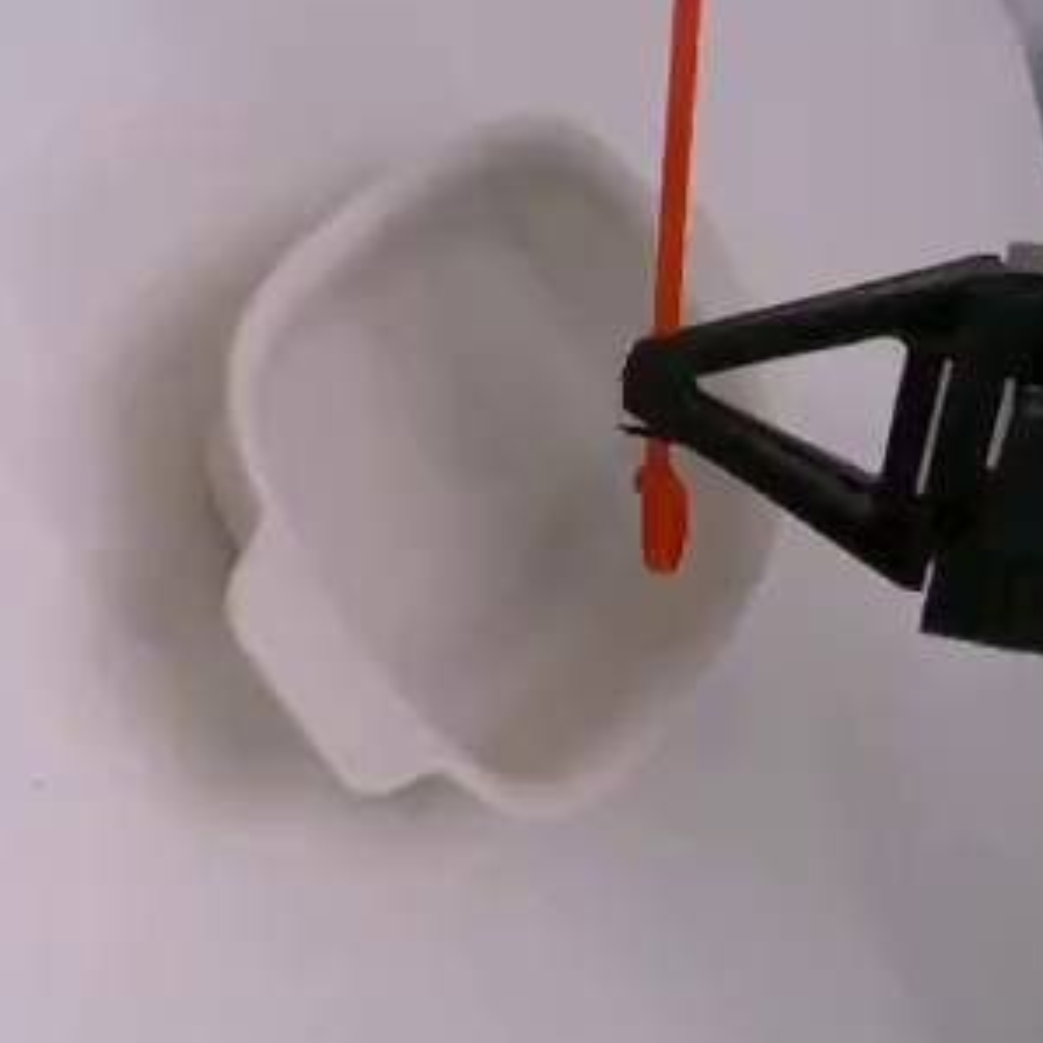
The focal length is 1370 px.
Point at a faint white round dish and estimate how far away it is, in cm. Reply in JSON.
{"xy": [449, 610], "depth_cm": 36.1}
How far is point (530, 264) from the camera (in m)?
0.40
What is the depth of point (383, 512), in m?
0.35
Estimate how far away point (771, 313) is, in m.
0.30
